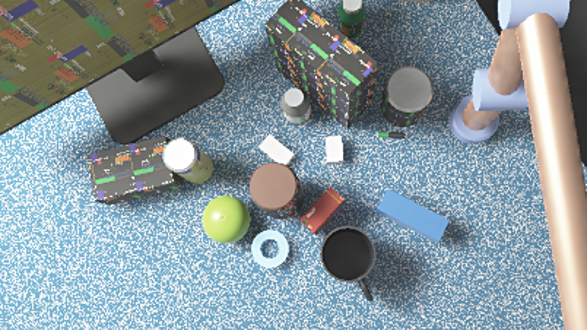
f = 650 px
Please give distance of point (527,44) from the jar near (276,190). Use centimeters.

40.0

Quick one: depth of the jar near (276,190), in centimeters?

94.0

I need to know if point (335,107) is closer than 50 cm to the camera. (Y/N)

N

